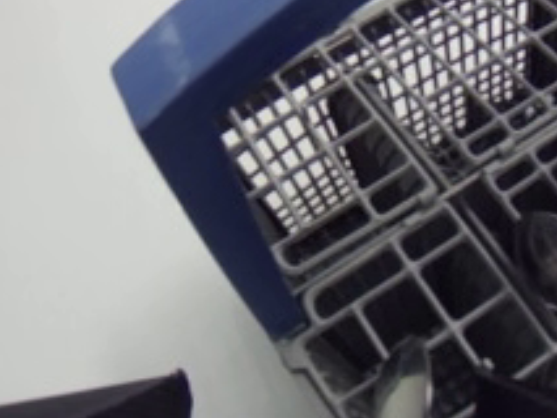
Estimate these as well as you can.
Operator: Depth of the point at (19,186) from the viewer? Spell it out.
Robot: Thirty-eight centimetres.
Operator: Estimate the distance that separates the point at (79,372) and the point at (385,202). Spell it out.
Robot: Twenty-two centimetres.
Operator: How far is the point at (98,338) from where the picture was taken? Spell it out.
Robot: Thirty-one centimetres.
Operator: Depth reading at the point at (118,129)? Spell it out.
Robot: Thirty-seven centimetres.
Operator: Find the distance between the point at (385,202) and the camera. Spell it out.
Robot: Sixteen centimetres.
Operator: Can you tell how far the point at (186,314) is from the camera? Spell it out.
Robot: Thirty centimetres.
